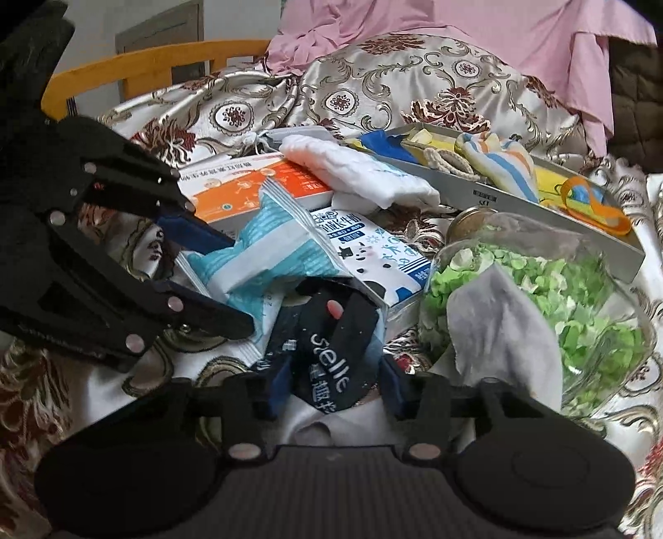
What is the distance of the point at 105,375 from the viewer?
4.25 inches

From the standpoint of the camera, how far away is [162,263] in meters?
0.170

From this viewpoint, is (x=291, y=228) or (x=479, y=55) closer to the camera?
(x=291, y=228)

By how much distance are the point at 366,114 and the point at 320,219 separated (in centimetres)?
36.3

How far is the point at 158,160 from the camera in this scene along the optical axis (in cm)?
14.8

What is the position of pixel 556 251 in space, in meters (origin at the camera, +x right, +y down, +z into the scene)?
(0.154, -0.026, 0.173)

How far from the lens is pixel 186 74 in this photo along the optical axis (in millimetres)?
576

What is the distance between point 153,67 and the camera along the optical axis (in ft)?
1.421

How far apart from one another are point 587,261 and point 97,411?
30.1 centimetres

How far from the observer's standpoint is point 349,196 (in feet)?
0.777

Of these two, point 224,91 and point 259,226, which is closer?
point 259,226

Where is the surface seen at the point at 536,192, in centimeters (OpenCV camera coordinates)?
(21.3, -10.2, 26.4)

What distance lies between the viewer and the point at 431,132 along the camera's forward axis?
1.567ft

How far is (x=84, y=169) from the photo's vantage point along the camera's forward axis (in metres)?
0.101

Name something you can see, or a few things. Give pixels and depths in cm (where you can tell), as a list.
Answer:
- glass jar (551, 290)
- grey cloth (497, 327): 11.2 cm
- black printed pouch (335, 353): 14.5 cm
- milk carton (373, 253): 20.4 cm
- pink cloth (476, 29)

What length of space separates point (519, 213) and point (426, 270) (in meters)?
0.143

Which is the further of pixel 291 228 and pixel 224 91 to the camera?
pixel 224 91

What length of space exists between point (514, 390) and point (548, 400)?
0.076 feet
